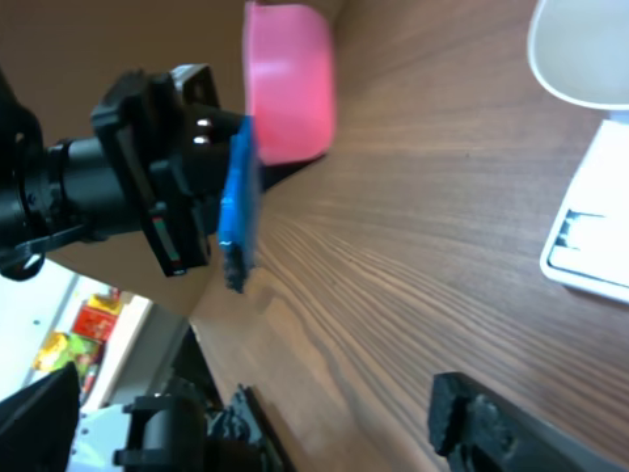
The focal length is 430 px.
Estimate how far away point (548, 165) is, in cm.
31.6
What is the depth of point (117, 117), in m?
0.185
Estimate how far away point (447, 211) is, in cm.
38.9
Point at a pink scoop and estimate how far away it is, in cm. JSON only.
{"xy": [287, 45], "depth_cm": 17.5}
